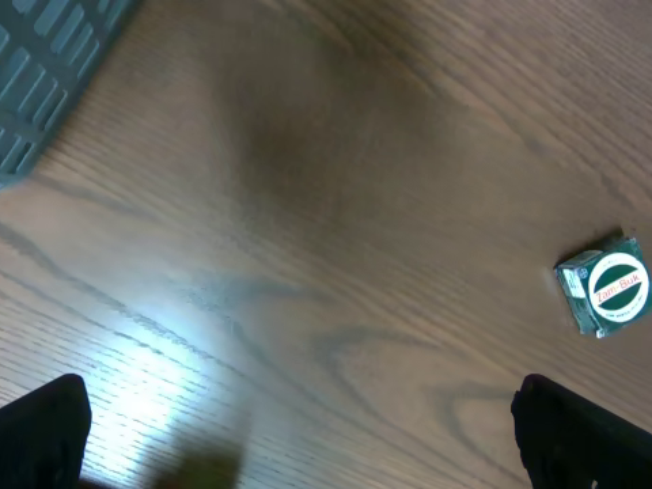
Relative to the gripper, the green packet is on the right.
